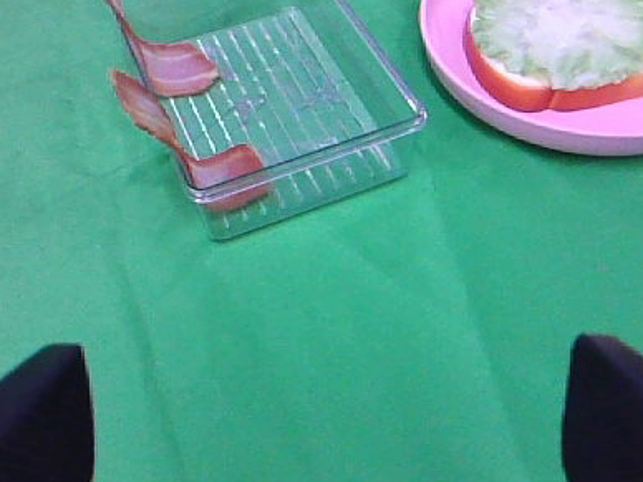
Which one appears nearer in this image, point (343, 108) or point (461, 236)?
point (461, 236)

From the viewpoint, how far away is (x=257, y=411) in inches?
15.21

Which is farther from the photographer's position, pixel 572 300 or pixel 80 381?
pixel 572 300

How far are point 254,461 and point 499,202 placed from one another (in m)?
0.193

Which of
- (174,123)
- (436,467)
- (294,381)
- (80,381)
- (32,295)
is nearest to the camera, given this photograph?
(80,381)

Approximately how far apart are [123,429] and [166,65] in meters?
0.244

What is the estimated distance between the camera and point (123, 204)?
46.4 centimetres

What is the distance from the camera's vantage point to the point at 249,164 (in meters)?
0.470

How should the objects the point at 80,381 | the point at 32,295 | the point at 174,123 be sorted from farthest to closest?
the point at 174,123, the point at 32,295, the point at 80,381

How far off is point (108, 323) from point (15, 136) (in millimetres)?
156

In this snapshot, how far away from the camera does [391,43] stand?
0.537 meters

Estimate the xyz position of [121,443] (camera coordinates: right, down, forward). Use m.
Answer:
(-0.090, 0.091, 0.381)

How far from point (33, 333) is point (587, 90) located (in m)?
0.334

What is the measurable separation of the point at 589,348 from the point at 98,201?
1.279 feet

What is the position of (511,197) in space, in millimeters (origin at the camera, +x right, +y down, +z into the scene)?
(106, -24, 455)

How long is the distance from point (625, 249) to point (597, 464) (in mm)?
344

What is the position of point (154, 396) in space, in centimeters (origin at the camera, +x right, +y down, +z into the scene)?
(-7.8, 7.3, 39.3)

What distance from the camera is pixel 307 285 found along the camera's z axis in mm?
426

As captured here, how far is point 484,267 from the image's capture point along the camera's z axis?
428 millimetres

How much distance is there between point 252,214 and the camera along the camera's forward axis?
0.437m

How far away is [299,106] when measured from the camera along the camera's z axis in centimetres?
50.3

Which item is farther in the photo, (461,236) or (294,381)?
(461,236)

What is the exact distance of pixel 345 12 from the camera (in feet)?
1.583
